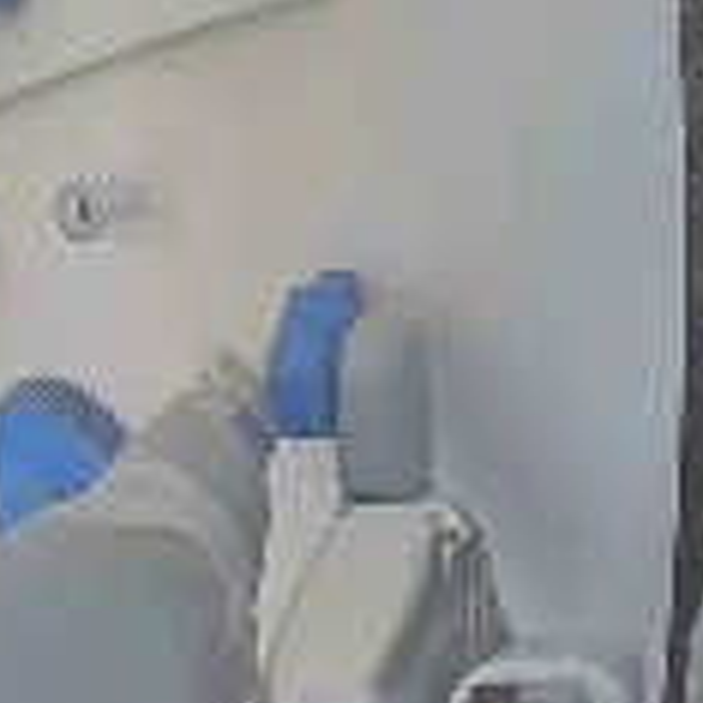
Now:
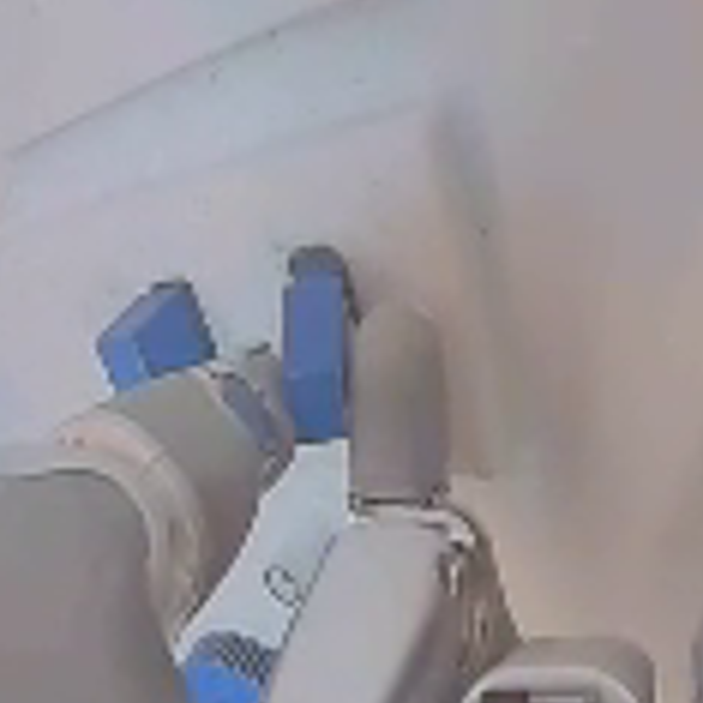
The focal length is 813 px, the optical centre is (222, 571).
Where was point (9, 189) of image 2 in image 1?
out of view
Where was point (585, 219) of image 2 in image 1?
out of view
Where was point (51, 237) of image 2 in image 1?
out of view
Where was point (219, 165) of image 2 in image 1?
out of view
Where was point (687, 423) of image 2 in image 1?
out of view
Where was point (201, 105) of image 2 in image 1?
out of view
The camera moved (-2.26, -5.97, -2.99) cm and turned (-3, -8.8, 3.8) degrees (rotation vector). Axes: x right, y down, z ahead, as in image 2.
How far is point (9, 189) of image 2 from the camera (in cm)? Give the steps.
Match in image 1: out of view, so can't triangulate
Estimated depth ≈ 17.5 cm
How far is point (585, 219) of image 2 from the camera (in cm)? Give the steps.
Match in image 1: out of view, so can't triangulate
Estimated depth ≈ 10.3 cm
